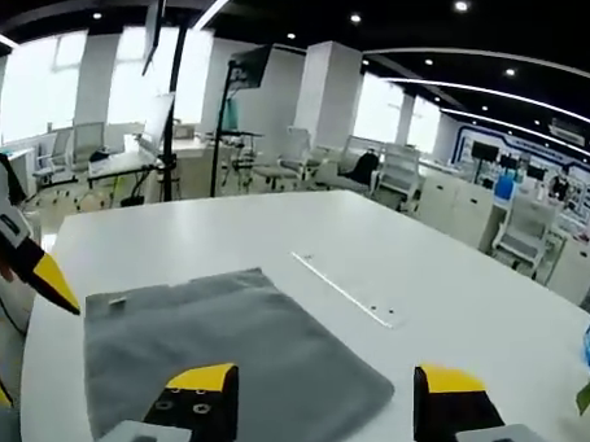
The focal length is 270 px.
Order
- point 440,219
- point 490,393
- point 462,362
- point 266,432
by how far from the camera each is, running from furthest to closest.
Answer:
point 440,219 → point 462,362 → point 490,393 → point 266,432

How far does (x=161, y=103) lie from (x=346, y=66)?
14.250 ft

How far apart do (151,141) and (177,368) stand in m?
0.885

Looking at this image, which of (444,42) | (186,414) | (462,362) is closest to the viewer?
(186,414)

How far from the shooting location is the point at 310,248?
66.5 centimetres

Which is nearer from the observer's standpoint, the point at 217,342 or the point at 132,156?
the point at 217,342

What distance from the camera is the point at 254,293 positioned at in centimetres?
45.7

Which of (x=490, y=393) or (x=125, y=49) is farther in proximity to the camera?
(x=125, y=49)

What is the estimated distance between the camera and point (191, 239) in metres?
0.630

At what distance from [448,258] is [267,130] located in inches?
189.31

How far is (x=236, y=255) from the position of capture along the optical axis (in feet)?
1.918

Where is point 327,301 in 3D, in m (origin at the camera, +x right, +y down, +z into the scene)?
(0.057, 0.142, 0.466)

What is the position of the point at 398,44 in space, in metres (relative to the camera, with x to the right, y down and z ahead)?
(1.655, -3.045, 3.687)

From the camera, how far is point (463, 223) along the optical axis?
2.296m

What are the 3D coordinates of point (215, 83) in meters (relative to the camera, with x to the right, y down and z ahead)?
(-1.431, -2.455, 4.289)

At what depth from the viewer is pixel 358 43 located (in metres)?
4.085

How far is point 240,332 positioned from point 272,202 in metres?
0.647

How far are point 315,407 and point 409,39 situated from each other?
187.69 inches

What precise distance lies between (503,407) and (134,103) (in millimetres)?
5040

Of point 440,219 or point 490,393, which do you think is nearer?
point 490,393

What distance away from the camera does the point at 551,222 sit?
5.216ft

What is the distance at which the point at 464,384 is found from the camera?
0.228 feet

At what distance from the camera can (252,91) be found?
4650 millimetres
